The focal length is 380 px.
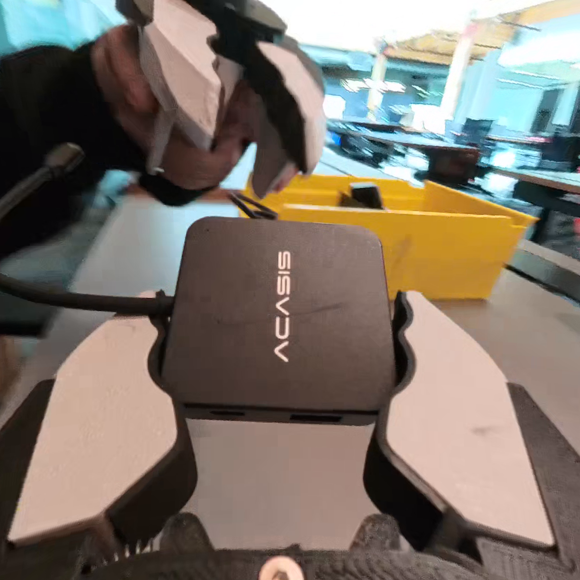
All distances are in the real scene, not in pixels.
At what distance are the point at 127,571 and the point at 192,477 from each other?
0.090 feet

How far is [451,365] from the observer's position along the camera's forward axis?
0.302ft

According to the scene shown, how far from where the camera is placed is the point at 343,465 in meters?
0.22

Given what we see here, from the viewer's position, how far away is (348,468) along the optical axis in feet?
0.71

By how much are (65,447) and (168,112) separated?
11.7cm

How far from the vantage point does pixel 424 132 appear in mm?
5129

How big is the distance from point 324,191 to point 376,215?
0.21 metres

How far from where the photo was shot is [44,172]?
0.17 m

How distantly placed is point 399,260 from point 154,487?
0.37 meters

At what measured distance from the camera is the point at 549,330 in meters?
0.41

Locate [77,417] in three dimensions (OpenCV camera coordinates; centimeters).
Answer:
(-4.3, 2.7, 7.5)

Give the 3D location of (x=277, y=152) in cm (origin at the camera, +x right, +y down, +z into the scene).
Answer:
(-0.6, -6.5, 18.9)

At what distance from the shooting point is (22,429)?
0.07 meters

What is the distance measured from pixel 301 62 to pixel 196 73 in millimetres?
81

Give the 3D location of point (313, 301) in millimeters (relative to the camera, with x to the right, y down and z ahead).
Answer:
(7, 4, 107)

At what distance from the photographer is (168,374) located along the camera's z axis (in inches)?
3.66

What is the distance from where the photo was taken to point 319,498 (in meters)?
0.20
